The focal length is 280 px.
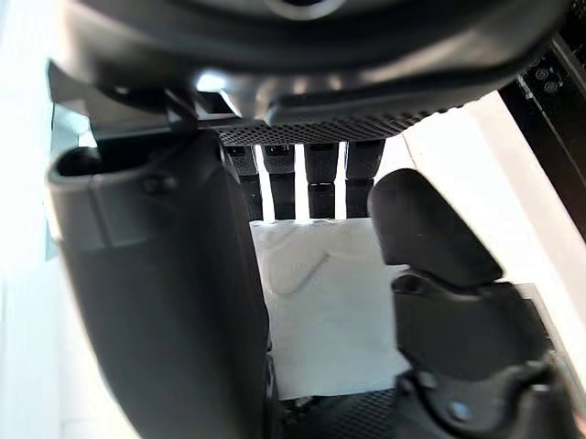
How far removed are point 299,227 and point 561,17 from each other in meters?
0.106

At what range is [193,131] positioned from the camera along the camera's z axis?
0.188 feet

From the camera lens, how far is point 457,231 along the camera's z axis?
64mm

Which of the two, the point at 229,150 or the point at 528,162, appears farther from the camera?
the point at 528,162

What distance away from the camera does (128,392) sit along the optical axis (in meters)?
0.056

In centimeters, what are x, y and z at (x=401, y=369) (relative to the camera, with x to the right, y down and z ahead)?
(3.1, 4.5, 8.4)

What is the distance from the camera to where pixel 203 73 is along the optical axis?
0.048m

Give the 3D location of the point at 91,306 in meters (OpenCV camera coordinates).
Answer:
(-0.038, 0.015, 0.049)

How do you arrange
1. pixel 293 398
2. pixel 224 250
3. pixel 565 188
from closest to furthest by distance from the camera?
pixel 224 250
pixel 293 398
pixel 565 188

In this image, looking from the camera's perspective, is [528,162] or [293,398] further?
[528,162]

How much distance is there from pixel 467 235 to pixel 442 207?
0.40 inches

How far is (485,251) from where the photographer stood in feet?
0.200

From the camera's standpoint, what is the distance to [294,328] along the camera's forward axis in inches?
3.77

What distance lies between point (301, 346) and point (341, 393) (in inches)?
0.76

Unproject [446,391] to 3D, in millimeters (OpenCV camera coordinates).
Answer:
(32, 37, 61)

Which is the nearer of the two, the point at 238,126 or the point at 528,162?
the point at 238,126

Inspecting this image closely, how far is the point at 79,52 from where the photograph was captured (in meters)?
0.043

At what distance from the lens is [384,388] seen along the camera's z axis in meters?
0.084

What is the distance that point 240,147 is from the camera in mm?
107

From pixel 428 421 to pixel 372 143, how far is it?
0.094 metres

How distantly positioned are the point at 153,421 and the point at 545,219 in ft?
1.395

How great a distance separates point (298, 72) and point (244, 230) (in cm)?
3.8

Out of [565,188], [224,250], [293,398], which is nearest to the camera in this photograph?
[224,250]
